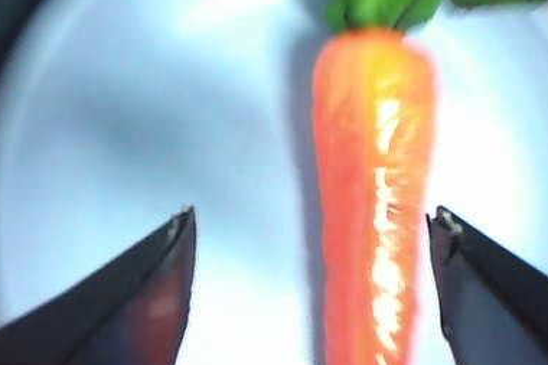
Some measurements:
Measured left/right from the fingertips, the carrot at (374, 183) sits 1.9 cm right.
Counting only the direction the gripper points, the carrot at (374, 183) is ahead of the jaw tips by 7.5 cm.
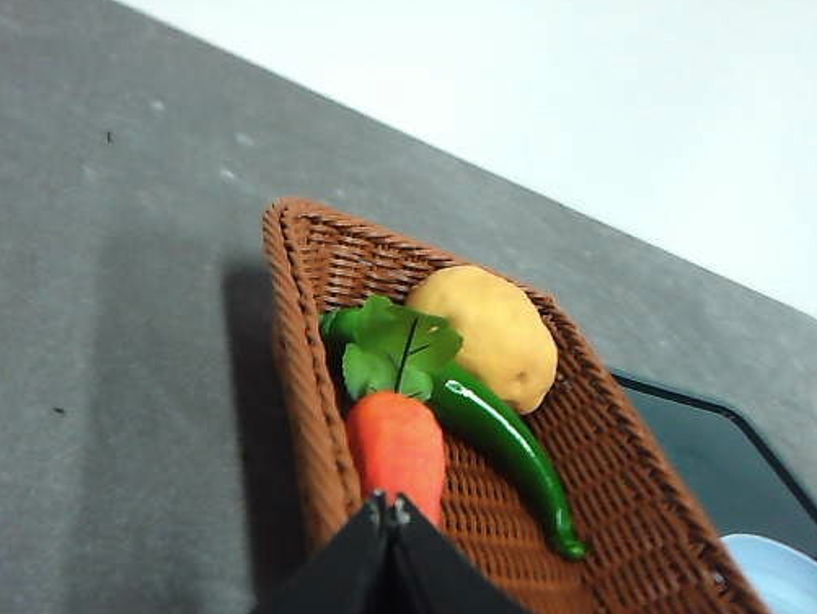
Measured left/right from the fingertips, the potato at (490, 333) sits 5.0 cm right.
Counting only the direction the gripper points, the carrot at (398, 444) is ahead of the jaw tips by 14.0 cm.
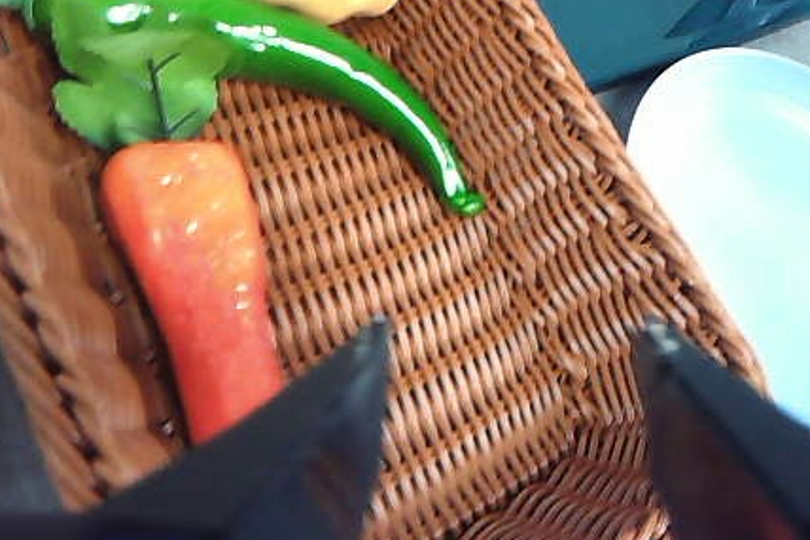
Measured left/right from the fingertips, the wicker basket at (540, 288) sits 0.9 cm right.
Counting only the direction the gripper points, the wicker basket at (540, 288) is ahead of the jaw tips by 17.1 cm.
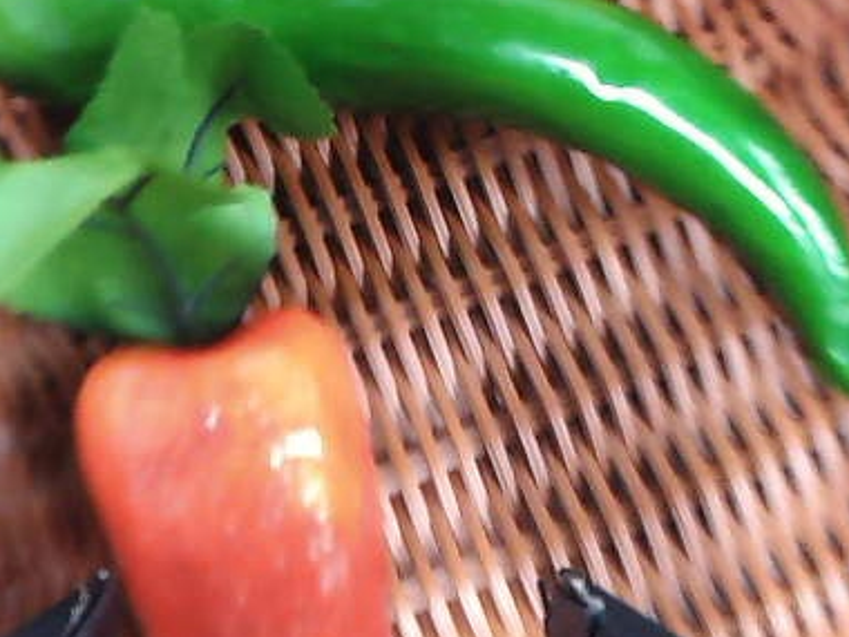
Measured left/right from the fingertips, the green pepper at (454, 41) sits 1.9 cm right.
Counting only the direction the gripper points, the green pepper at (454, 41) is ahead of the jaw tips by 5.4 cm.
